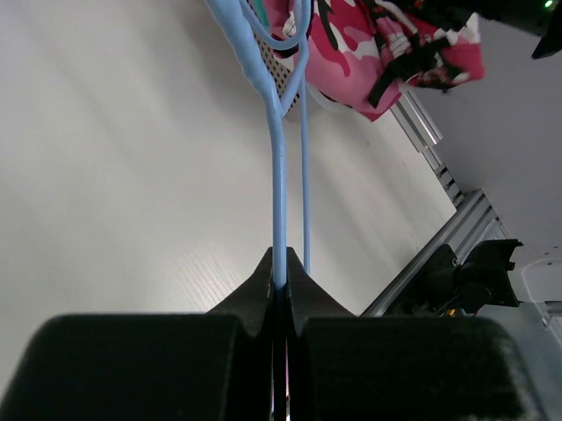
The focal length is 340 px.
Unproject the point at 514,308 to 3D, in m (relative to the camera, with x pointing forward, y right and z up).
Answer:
(0.668, 0.453, -0.187)

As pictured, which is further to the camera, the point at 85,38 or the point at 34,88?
the point at 85,38

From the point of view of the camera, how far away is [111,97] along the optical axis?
392mm

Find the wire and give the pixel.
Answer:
(279, 193)

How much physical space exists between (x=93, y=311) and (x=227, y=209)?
181 millimetres

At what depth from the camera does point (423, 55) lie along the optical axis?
0.367 m

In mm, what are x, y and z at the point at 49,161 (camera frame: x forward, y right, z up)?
(342, -236, 52)

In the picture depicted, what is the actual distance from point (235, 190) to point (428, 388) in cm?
41.7

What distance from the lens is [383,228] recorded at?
0.555 m

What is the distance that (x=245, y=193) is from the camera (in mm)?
445

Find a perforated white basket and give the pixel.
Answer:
[281, 82]

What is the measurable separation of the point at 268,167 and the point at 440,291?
0.319 meters

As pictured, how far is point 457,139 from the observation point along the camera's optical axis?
2.333 ft

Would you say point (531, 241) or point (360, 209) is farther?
point (531, 241)

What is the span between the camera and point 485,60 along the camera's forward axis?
61.1cm

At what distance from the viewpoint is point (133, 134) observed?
0.393 m

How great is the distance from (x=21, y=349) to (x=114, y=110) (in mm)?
257

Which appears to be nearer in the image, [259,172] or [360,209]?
[259,172]

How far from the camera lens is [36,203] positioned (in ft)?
1.069
